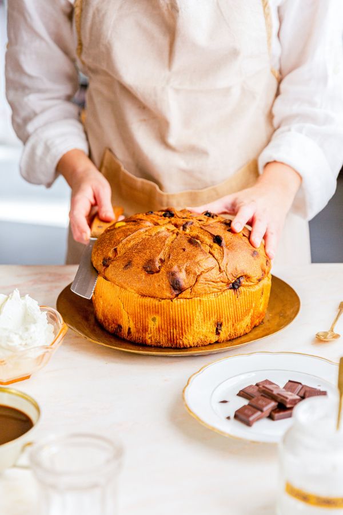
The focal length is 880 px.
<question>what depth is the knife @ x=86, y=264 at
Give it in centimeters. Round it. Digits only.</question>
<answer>118</answer>
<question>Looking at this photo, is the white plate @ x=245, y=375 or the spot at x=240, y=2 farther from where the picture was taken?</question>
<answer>spot at x=240, y=2</answer>
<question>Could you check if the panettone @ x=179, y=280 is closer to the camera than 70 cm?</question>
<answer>No</answer>
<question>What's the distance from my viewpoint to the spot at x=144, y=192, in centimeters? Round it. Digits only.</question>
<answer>143</answer>
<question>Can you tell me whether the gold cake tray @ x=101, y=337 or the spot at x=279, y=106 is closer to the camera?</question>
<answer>gold cake tray @ x=101, y=337</answer>
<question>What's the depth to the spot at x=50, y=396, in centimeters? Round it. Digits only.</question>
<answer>99</answer>
